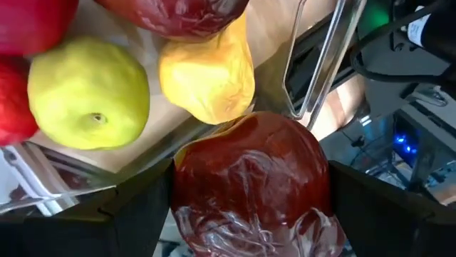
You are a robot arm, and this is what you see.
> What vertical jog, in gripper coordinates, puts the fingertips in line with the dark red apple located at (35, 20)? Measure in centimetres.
Go 6.6 centimetres up.
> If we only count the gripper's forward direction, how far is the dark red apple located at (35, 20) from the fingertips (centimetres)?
Roughly 2.9 centimetres ahead of the tips.
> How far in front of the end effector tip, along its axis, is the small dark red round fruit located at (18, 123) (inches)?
It's 1.7 inches.
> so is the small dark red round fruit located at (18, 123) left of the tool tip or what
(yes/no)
yes
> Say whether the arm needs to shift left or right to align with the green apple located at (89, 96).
I'm going with left.
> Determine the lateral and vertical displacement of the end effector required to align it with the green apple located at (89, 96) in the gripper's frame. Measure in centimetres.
The gripper should go 9.0 centimetres left and 2.7 centimetres up.
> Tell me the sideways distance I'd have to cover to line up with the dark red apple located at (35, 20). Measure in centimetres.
Roughly 10.6 centimetres left.
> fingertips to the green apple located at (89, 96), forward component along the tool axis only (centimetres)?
It's 3.3 centimetres.
